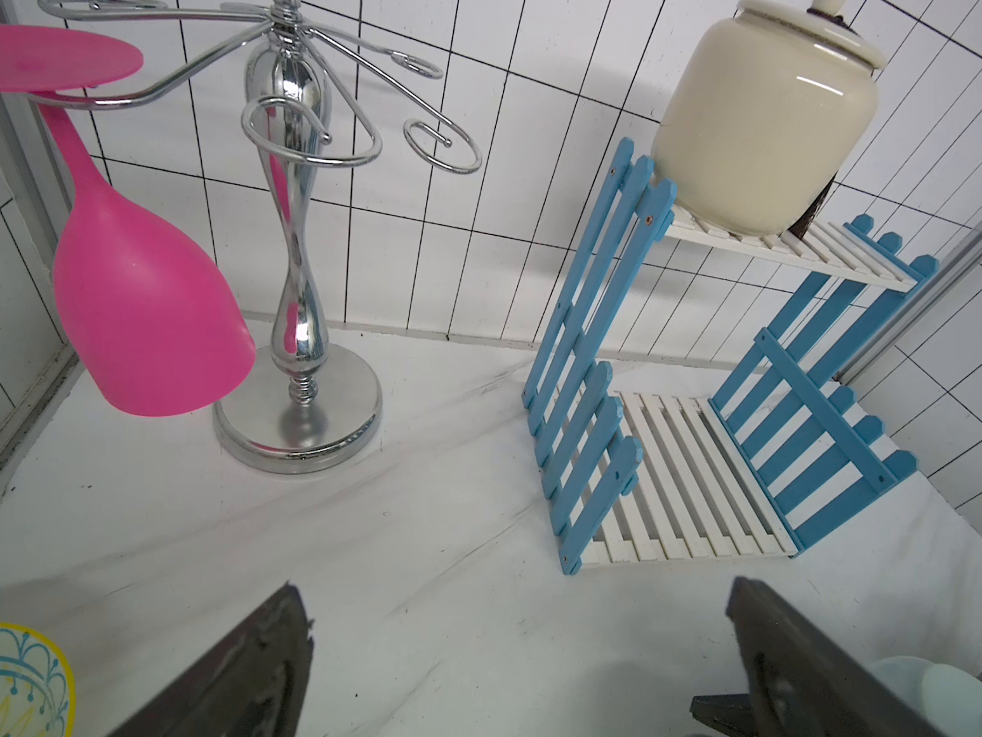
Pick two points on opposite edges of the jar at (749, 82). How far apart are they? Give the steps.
Physical size ≈ 11.6 cm
Opposite edges: (696, 46), (849, 151)
Size in the image = √((849 - 696)² + (151 - 46)²) = 186 px
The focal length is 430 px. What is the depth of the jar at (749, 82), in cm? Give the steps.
Depth = focal length · physical size / size in the image = 430 · 11.6 / 186 = 26.8 cm
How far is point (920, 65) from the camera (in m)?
0.480
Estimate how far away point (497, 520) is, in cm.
40.3
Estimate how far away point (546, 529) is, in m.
0.413
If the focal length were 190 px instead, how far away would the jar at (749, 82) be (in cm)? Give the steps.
Depth = focal length · physical size / size in the image = 190 · 11.6 / 186 = 11.8 cm
